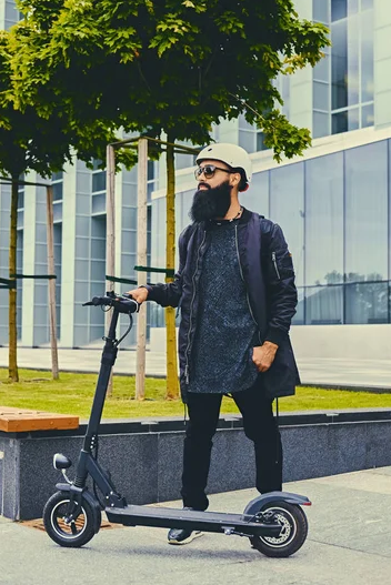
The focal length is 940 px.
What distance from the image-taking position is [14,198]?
1349 centimetres

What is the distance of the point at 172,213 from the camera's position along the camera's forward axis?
10018mm

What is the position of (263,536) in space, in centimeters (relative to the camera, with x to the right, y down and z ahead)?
(32, 114, 441)

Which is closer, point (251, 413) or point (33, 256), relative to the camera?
point (251, 413)

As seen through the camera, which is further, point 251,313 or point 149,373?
point 149,373

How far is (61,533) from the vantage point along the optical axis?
4.60 m

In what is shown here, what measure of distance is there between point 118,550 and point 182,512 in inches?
16.9

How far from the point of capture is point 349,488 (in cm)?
629

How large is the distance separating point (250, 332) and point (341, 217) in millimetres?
26133

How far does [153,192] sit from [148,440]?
3312cm

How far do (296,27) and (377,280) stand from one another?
1941cm

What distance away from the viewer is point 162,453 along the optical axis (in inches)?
229

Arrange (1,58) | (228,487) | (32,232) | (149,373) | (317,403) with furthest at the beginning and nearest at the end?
1. (32,232)
2. (149,373)
3. (1,58)
4. (317,403)
5. (228,487)

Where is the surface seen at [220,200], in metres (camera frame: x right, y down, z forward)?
(0.12, -0.45, 4.63)

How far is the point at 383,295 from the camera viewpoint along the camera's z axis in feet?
93.2

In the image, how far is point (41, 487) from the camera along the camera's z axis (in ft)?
17.4

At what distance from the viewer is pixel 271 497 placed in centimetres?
439

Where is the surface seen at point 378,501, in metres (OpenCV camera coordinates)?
(1.15, 1.31, 5.91)

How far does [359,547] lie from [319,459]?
193 cm

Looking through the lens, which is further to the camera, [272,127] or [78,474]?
[272,127]

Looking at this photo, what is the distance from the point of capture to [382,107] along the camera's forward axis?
28.6 metres

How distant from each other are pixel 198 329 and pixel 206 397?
34 cm

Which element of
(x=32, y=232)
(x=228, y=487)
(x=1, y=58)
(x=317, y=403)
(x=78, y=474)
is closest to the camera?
(x=78, y=474)
